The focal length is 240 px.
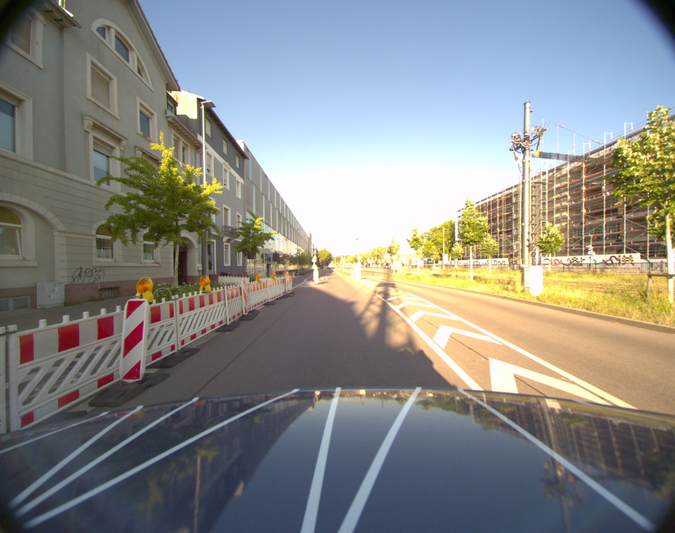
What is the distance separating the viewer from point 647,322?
5.83m

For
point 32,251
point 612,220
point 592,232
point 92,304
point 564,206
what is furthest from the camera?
point 564,206

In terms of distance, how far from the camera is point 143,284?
42.8ft

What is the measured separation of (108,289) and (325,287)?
1268 centimetres

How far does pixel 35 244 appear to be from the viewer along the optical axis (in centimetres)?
846

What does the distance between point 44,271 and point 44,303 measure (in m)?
1.22

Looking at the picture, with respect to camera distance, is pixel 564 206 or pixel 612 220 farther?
pixel 564 206

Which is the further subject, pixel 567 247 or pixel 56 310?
pixel 567 247

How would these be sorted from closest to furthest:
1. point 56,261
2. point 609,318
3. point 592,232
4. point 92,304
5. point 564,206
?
point 609,318, point 56,261, point 92,304, point 592,232, point 564,206

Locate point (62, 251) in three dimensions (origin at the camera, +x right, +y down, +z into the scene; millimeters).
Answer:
(-10682, -706, 9175)

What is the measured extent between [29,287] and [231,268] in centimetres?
1653

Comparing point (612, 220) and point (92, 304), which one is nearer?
point (92, 304)

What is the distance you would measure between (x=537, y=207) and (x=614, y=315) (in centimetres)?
6018

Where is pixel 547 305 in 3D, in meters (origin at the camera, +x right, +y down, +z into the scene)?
(7.07, 1.23, 8.04)

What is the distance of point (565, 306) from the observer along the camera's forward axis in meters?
8.02

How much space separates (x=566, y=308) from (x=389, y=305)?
18.6 feet

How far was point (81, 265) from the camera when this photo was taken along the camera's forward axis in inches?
389

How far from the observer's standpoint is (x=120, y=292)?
11660 mm

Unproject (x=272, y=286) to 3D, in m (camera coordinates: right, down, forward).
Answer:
(-3.10, 0.80, 11.12)

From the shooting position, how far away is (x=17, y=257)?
329 inches

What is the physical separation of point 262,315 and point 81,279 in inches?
320

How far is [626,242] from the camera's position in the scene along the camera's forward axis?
36.6m

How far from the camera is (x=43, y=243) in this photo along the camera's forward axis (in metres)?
8.69
